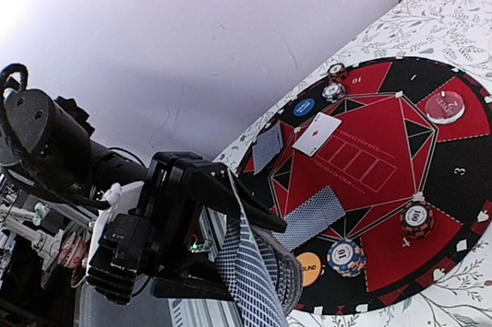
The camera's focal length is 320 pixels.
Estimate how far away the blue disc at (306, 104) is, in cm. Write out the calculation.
Physical span ≈ 5.1 cm
Endpoints: (295, 116), (313, 98)
Span in pixels = √((313 − 295)² + (116 − 98)²) = 25 px
Depth = focal length × physical span ÷ span in pixels = 320 × 5.1 ÷ 25 = 65.3 cm
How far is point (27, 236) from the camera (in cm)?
103.4
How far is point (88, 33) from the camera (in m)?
0.515
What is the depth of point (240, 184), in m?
0.244
